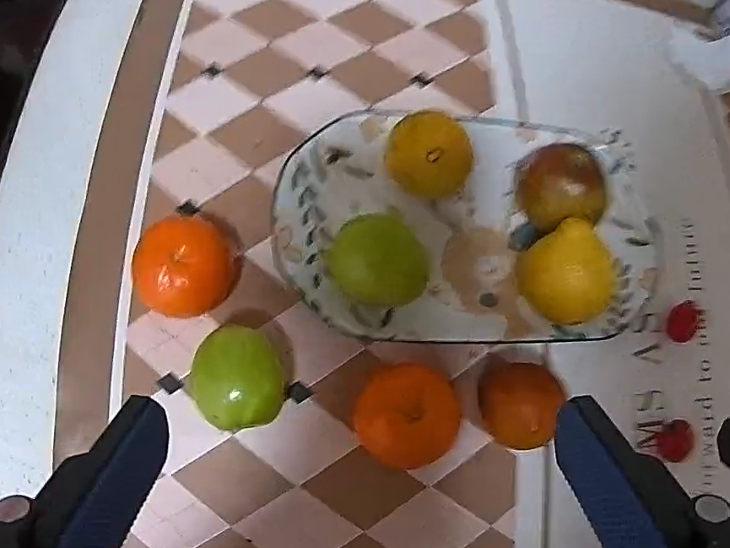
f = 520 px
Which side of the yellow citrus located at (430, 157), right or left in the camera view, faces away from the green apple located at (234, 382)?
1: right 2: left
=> 1
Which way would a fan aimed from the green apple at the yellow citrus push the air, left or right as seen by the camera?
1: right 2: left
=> 1
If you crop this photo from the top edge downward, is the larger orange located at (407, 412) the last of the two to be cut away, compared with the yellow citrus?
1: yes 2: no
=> 1
